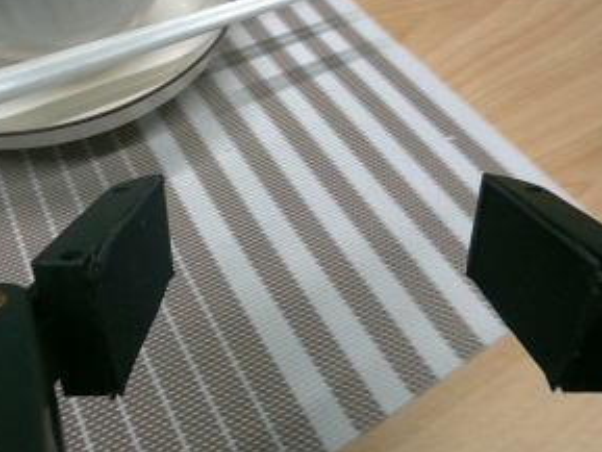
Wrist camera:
Prompt: Could you tell me how far apart the point at 407,196 and the point at 336,213 really are in mm? No need to be exact.
Response: 33

Prompt: Out of the point at 392,28 and the point at 140,121, which one is the farther away?
Response: point at 392,28

Prompt: how far between the point at 140,121 and the point at 248,261
(Unit: mm) No need to be exact.
Response: 92

Prompt: dist the point at 248,176 to the point at 392,28 in mm? No need to be exact.
Response: 138

Prompt: The point at 336,213 is how far from the camera in mm? No need to be exact.
Response: 191

